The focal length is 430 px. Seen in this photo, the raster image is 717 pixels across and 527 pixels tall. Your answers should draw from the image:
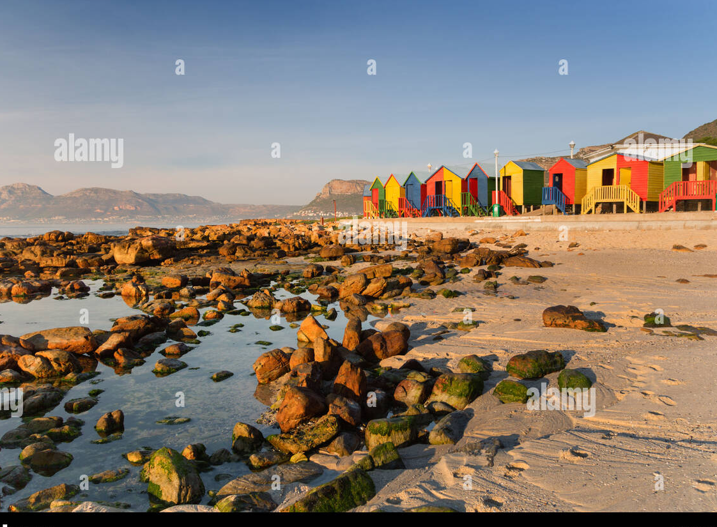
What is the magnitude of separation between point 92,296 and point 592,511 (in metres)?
19.7

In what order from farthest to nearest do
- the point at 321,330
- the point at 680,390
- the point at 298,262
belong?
the point at 298,262, the point at 321,330, the point at 680,390

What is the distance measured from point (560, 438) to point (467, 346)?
401cm

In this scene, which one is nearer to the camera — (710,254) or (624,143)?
(710,254)

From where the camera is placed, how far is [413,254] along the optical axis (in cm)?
2298

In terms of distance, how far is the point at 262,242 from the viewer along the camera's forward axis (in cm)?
3117

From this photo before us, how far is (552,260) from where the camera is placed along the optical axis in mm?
17615

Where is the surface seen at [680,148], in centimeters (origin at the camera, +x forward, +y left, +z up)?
(2628, -2012, 717)

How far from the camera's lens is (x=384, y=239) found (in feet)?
97.1

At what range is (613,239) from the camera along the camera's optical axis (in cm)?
1963

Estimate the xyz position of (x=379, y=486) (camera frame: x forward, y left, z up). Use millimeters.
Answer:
(4614, -234, -2386)

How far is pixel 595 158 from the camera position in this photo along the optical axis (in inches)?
1230

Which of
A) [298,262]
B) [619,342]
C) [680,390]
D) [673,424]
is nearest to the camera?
[673,424]

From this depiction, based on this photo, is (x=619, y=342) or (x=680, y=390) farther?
(x=619, y=342)

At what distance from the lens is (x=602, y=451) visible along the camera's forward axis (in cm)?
461

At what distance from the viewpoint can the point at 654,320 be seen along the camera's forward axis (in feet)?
29.8

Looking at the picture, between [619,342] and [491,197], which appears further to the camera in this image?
[491,197]

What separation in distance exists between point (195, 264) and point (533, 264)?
18.9 meters

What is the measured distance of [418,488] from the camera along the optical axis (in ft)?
14.1

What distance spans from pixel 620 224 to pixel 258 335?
18661 millimetres

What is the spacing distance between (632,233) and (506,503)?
20.1 metres

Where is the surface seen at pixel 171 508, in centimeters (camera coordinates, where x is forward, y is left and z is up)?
(420, 179, -235)

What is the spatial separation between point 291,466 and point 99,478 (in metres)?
2.33
